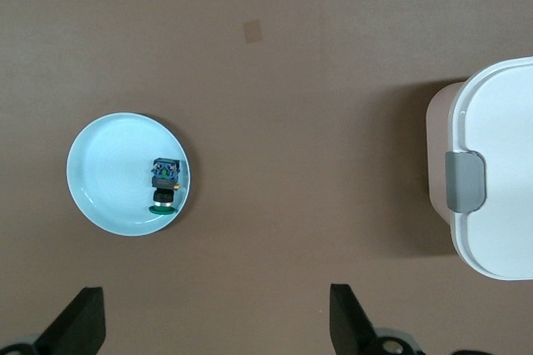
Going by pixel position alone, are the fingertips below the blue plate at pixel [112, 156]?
yes

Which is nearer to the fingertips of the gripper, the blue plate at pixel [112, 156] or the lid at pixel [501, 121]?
lid

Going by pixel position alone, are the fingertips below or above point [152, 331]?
above

